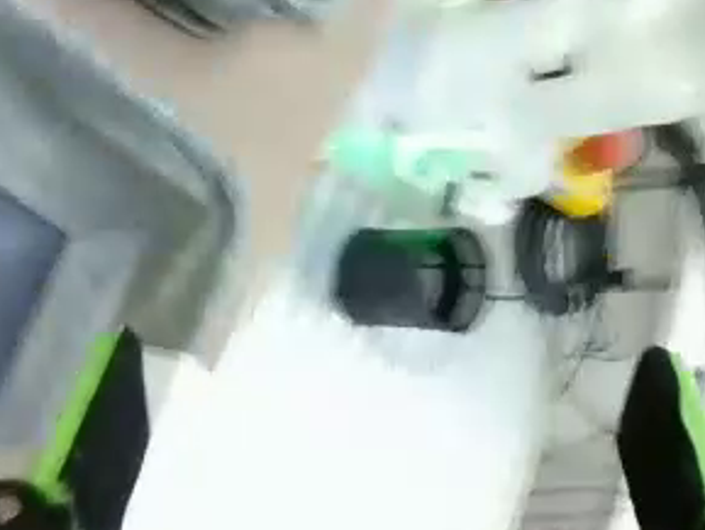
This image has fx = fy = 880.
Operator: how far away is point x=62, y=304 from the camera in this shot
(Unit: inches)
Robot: 15.0 in.
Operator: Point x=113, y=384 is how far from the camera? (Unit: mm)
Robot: It's roughly 124 mm from the lens.
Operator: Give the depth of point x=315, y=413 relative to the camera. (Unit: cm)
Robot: I'd say 68.7 cm.
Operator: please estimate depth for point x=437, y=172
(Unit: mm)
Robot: Close to 718 mm.
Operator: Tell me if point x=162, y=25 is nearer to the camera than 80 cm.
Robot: yes
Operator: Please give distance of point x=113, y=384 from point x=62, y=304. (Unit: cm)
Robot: Around 27.3 cm.
